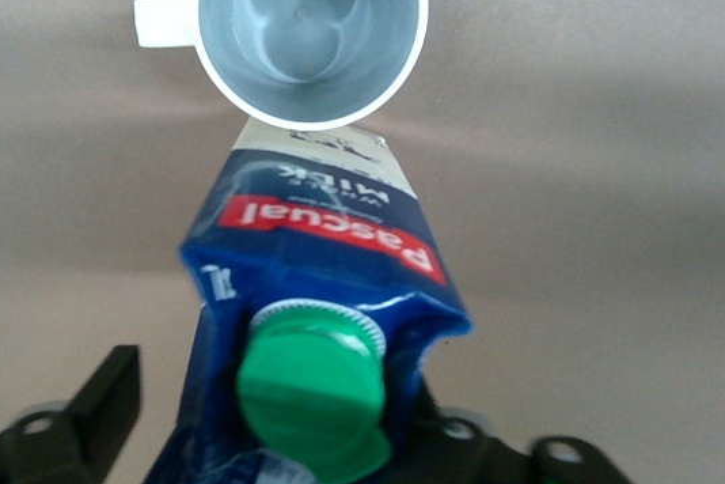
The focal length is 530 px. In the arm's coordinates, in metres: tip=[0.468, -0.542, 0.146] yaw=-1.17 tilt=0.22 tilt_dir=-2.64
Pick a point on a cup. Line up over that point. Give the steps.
Cup: at (302, 15)
Where the gripper would land: (263, 387)
Offset right in the picture ≈ 0.018 m
Offset up in the picture ≈ 0.113 m
Picture right, in the arm's axes = (cos(yaw), sin(yaw)) = (cos(-1.17), sin(-1.17)) = (0.390, -0.921)
Picture up, in the arm's axes = (-sin(yaw), cos(yaw)) = (0.921, 0.390)
Move = offset right × picture right + offset up × picture up = 0.018 × (0.390, -0.921) + 0.113 × (0.921, 0.390) = (0.111, 0.027) m
New position = tip + move = (0.468, -0.542) + (0.111, 0.027) = (0.579, -0.515) m
Distance to move = √(0.111² + 0.027²) = 0.114 m
Lined up to begin with (within 0.02 m)? 0.114 ≥ 0.02, so no
